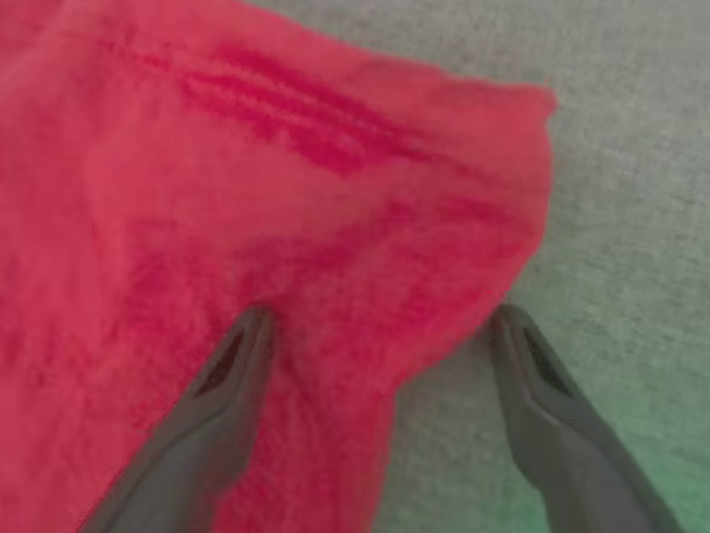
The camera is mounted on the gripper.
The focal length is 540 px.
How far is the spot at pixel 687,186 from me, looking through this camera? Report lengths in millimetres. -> Roughly 119 millimetres from the viewpoint.
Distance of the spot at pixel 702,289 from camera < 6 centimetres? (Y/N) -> N
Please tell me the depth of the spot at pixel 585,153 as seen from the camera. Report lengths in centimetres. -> Estimated at 12.3 centimetres.
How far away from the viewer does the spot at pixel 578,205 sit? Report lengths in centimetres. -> I'd estimate 12.1 centimetres.
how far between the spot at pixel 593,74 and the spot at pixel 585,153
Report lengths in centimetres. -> approx 2.2 centimetres
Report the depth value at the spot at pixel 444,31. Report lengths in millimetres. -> The spot at pixel 444,31 sits about 134 millimetres away.
